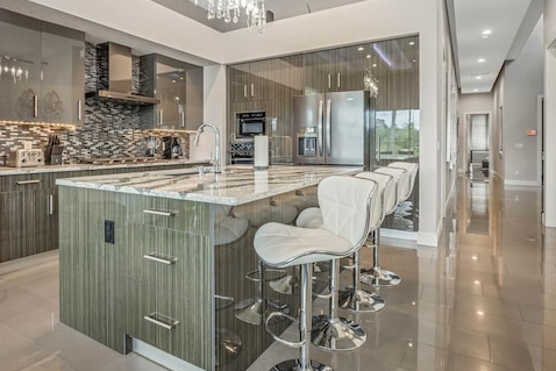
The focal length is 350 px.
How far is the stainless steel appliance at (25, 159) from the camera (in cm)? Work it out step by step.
Endpoints: (6, 158), (44, 157)
Actual span ≈ 40.0 cm
Span in the image = √((44 − 6)² + (158 − 157)²) = 38 px
Depth = focal length × actual span / span in the image = 350 × 40.0 / 38 = 368.4 cm
